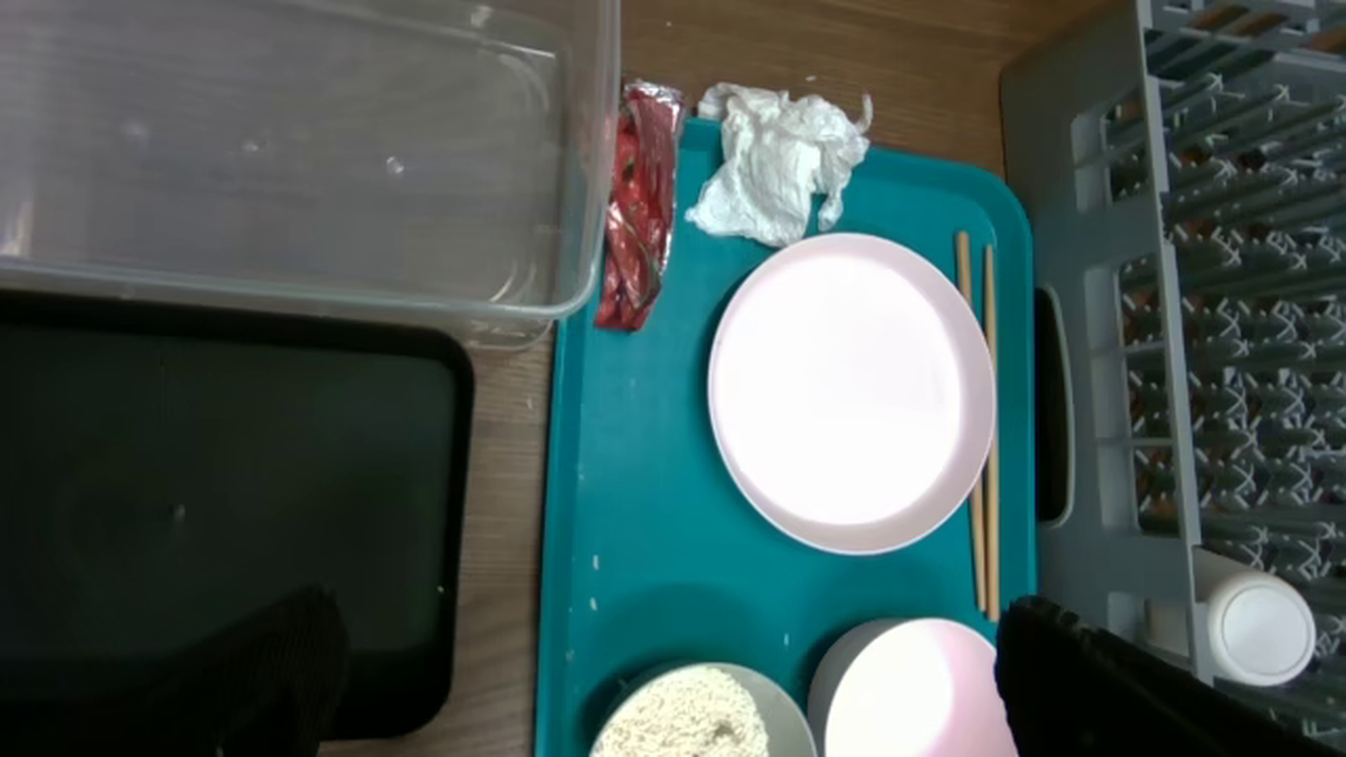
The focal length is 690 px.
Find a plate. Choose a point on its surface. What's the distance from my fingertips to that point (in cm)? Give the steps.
Where the fingertips would meet: pixel (668, 622), depth ~ 9.5 cm
Plate: pixel (852, 377), depth ~ 42.0 cm
Forward = object depth - fingertip depth = 42.0 - 9.5 = 32.5 cm
Right of the fingertips ~ 11.0 cm
Down from the fingertips ~ -3.6 cm
Total distance = sqrt(forward**2 + right**2 + down**2) = sqrt(32.5**2 + 11.0**2 + (-3.6)**2) = 34.5 cm
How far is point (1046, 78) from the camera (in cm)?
44.7
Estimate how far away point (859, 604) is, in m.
0.407
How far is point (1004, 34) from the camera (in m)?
0.490
